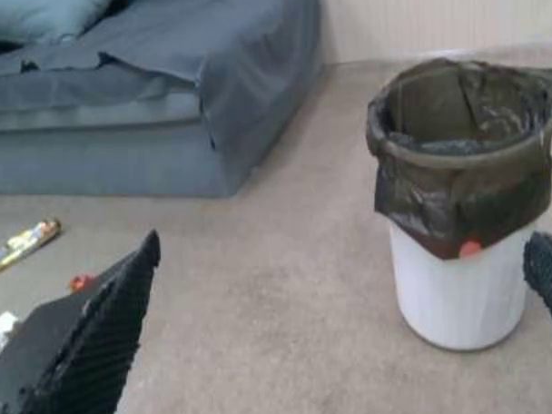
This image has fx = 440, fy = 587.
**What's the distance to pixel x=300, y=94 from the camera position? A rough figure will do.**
roughly 150 centimeters

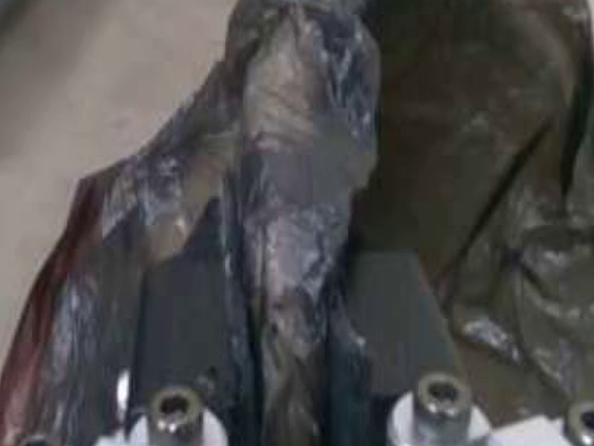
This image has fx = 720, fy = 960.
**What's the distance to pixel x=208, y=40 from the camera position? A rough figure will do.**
roughly 70 centimeters

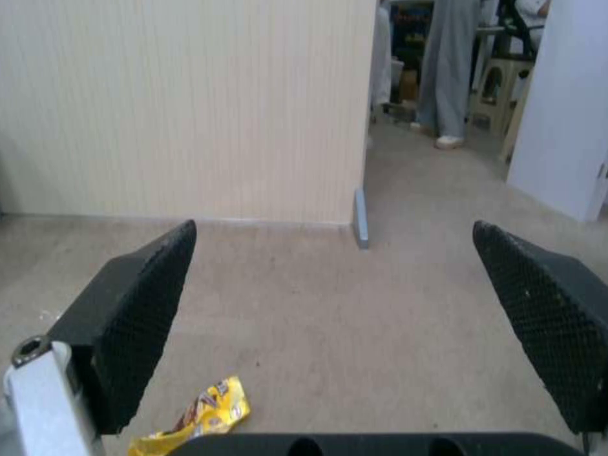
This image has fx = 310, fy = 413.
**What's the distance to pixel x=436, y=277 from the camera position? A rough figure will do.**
roughly 94 centimeters

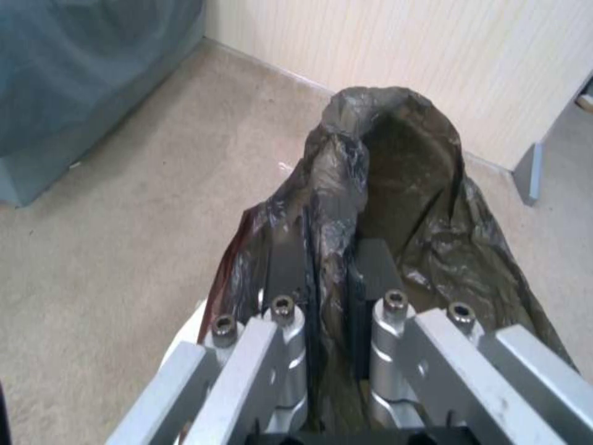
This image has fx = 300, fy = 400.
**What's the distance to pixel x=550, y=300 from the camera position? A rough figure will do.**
roughly 75 centimeters

